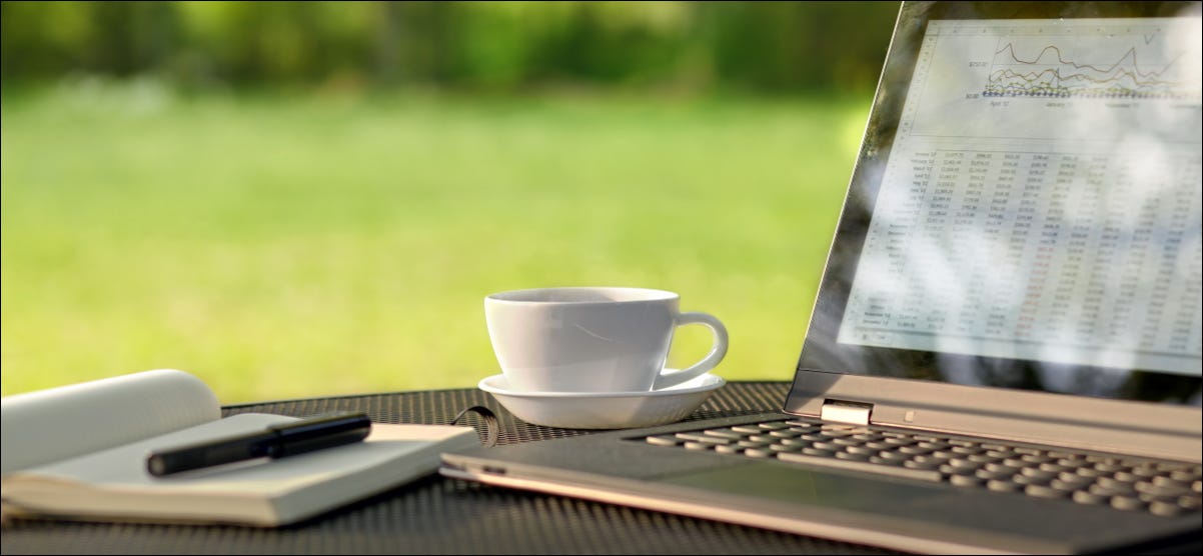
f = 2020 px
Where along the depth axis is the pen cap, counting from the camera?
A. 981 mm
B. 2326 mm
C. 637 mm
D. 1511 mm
A
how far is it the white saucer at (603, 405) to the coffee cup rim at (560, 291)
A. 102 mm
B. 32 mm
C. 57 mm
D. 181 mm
A
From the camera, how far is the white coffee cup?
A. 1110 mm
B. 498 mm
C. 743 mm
A
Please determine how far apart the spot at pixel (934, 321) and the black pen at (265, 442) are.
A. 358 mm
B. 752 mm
A
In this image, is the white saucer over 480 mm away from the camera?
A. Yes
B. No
A
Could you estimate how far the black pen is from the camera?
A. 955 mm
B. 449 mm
A
